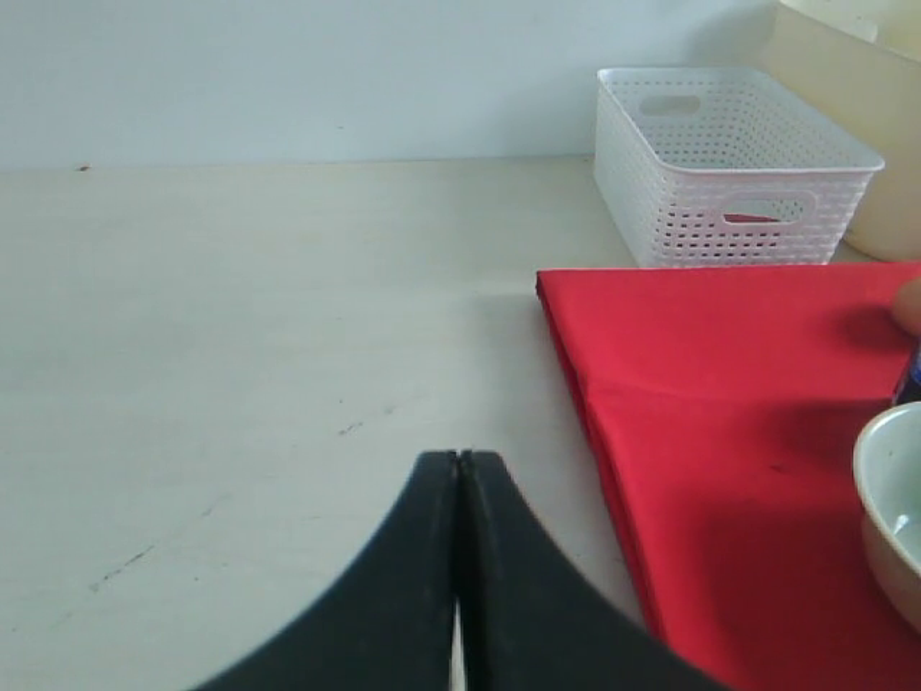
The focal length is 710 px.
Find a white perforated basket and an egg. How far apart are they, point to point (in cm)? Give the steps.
White perforated basket: at (721, 208), depth ~ 46.1 cm
Egg: at (907, 305), depth ~ 42.6 cm
Gap in the image plane ~ 11.6 cm
Depth gap = 46.1 - 42.6 = 3.5 cm
Distance = sqrt(gap in the image plane**2 + depth gap**2) = sqrt(11.6**2 + 3.5**2) = 12.1 cm
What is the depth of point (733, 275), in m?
0.474
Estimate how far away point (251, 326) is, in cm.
45.6
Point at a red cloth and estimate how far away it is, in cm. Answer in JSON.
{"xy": [727, 387], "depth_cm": 39.1}
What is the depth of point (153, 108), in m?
0.627
